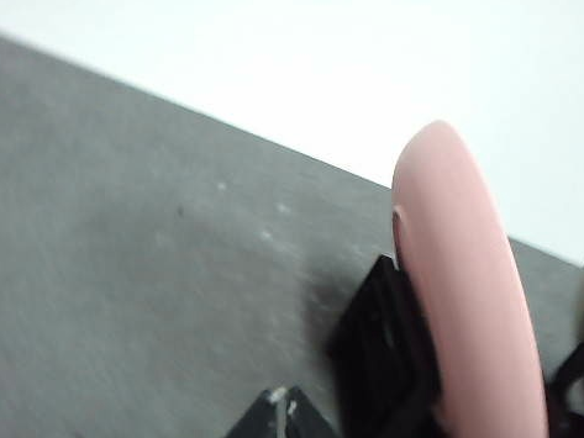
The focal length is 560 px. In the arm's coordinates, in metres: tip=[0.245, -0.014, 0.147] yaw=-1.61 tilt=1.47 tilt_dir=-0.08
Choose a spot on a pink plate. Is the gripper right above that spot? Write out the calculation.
Pink plate: pixel (450, 237)
Spot straight below the gripper: below the picture
Error right in the picture ≈ 0.065 m
Error up in the picture ≈ 0.114 m
Picture right, in the arm's axes = (cos(yaw), sin(yaw)) = (cos(-1.61), sin(-1.61)) = (-0.039, -0.999)
Picture up, in the arm's axes = (-sin(yaw), cos(yaw)) = (0.999, -0.039)
Move = error right × picture right + error up × picture up = 0.065 × (-0.039, -0.999) + 0.114 × (0.999, -0.039) = (0.111, -0.069) m
Target = tip + move = (0.245, -0.014) + (0.111, -0.069) = (0.356, -0.083) m
Length of the move = √(0.111² + (-0.069)²) = 0.131 m
Lined up (within 0.02 m)? 0.131 ≥ 0.02, so no
